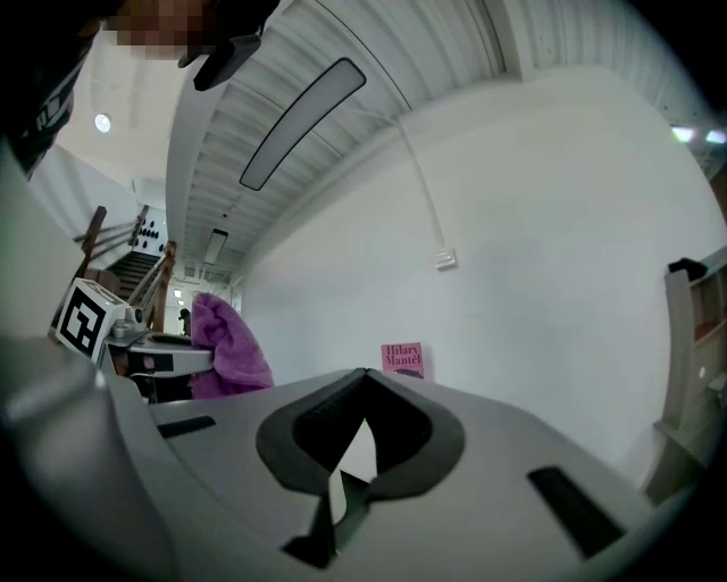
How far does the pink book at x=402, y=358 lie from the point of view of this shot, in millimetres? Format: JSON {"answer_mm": 635}
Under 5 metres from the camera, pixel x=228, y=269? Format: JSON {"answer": true}
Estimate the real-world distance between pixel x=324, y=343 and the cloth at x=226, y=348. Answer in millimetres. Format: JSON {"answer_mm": 972}
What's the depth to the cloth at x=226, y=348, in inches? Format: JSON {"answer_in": 7}
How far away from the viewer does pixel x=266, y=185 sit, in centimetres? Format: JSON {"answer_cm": 155}
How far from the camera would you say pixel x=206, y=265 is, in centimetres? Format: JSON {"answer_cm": 270}
